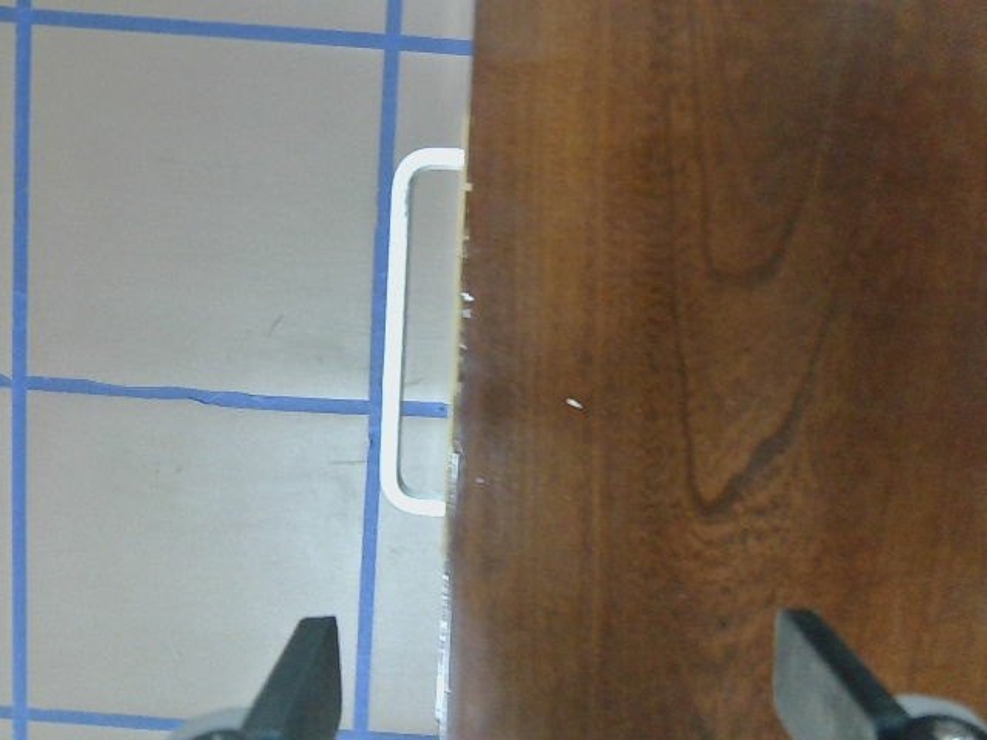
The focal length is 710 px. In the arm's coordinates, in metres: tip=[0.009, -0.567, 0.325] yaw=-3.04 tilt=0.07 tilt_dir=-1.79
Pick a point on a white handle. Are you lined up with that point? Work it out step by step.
White handle: pixel (423, 161)
Going straight down, the gripper lands at: (526, 504)
Gap right in the image ≈ -0.055 m
Gap up in the image ≈ 0.182 m
Image right, in the arm's axes = (cos(yaw), sin(yaw)) = (cos(-3.04), sin(-3.04)) = (-0.995, -0.101)
Image up, in the arm's axes = (-sin(yaw), cos(yaw)) = (0.101, -0.995)
Move = gap right × image right + gap up × image up = -0.055 × (-0.995, -0.101) + 0.182 × (0.101, -0.995) = (0.073, -0.176) m
New position = tip + move = (0.009, -0.567) + (0.073, -0.176) = (0.082, -0.743) m
Length of the move = √(0.073² + (-0.176)²) = 0.191 m
Lined up (within 0.02 m)? 0.191 ≥ 0.02, so no
